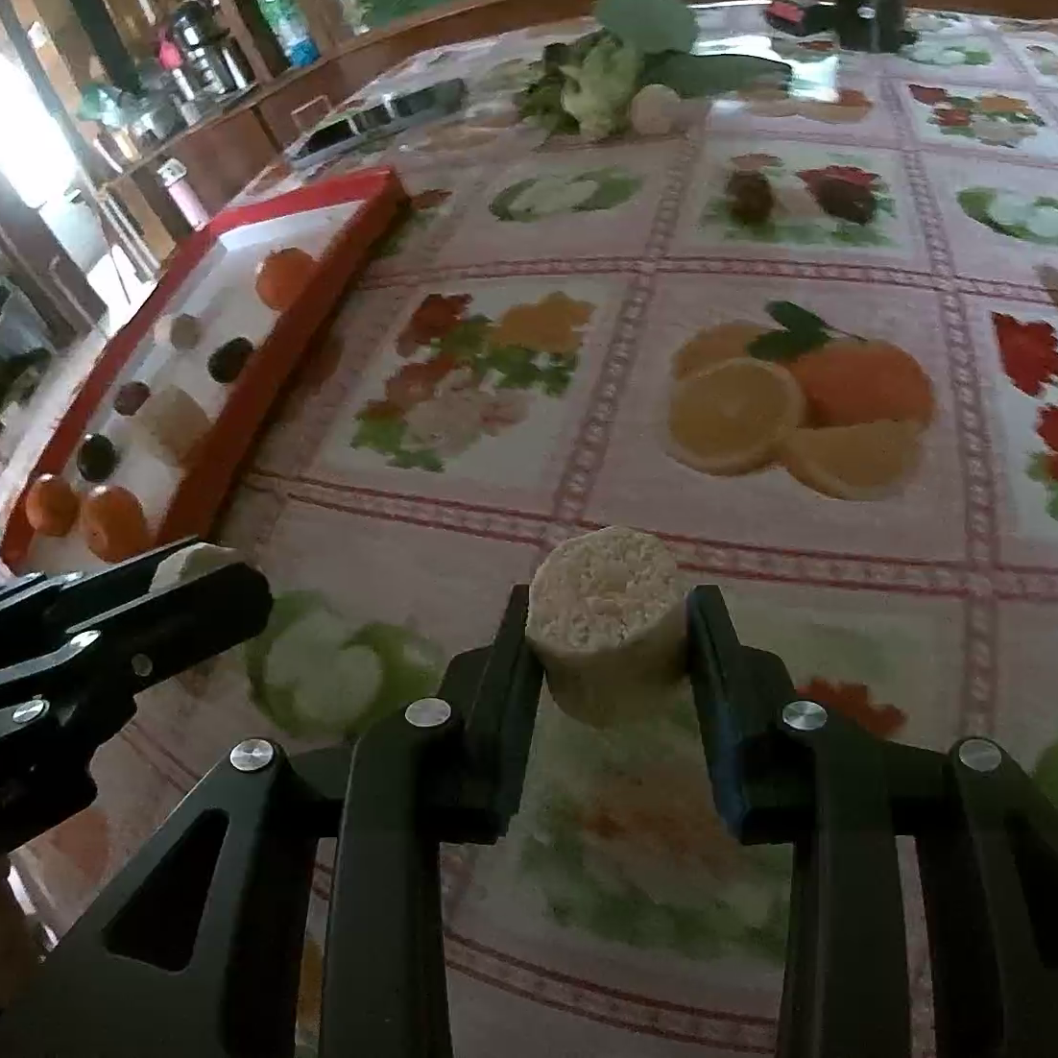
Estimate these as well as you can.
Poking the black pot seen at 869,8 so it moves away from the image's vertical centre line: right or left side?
Left.
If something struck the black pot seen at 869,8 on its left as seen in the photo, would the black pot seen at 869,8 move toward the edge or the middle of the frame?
The edge.
